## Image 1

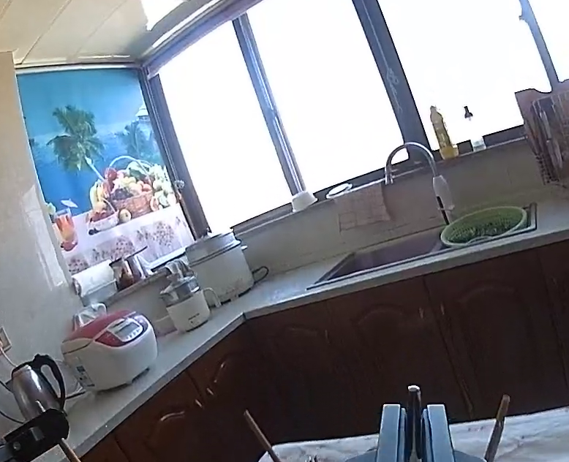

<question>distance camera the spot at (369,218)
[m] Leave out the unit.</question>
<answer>1.93</answer>
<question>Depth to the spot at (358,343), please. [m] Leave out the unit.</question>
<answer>1.48</answer>
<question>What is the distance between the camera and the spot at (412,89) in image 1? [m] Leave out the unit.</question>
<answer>1.92</answer>
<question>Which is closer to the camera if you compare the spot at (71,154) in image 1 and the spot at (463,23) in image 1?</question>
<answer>spot at (463,23) in image 1</answer>
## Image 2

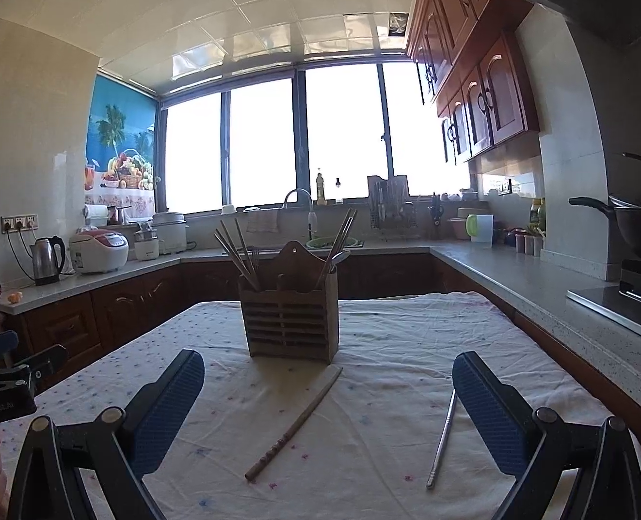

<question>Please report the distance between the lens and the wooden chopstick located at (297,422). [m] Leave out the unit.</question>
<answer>0.29</answer>
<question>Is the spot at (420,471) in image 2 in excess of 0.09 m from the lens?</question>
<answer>yes</answer>
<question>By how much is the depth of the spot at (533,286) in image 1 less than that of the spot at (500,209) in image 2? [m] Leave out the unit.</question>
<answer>0.51</answer>
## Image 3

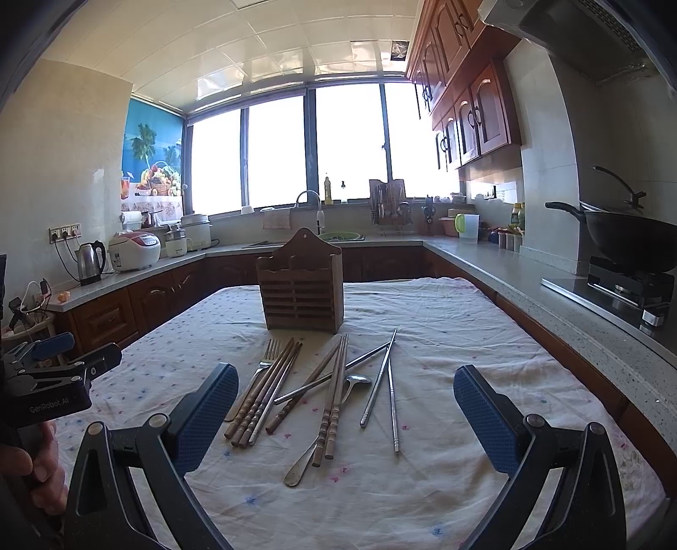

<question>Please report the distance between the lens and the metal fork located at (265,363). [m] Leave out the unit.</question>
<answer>0.36</answer>
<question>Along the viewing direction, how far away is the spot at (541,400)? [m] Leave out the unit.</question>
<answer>0.22</answer>
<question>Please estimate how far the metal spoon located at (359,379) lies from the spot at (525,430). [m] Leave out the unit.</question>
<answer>0.26</answer>
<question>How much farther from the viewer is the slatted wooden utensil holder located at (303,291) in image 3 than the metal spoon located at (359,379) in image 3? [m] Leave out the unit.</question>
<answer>0.15</answer>
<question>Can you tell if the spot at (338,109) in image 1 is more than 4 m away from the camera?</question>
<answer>no</answer>
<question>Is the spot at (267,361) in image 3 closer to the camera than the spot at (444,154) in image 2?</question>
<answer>yes</answer>
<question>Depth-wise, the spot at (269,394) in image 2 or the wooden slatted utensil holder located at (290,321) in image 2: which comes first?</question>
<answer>spot at (269,394) in image 2</answer>
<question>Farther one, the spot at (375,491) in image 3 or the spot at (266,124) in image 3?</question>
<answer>spot at (266,124) in image 3</answer>
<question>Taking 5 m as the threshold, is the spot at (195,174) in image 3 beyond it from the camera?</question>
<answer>no</answer>
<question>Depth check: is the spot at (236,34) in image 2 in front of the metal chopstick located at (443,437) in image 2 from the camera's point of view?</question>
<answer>no</answer>
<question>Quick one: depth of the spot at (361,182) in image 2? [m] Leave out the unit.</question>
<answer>2.18</answer>
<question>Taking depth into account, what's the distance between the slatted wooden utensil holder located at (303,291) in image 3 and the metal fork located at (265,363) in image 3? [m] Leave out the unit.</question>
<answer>0.15</answer>
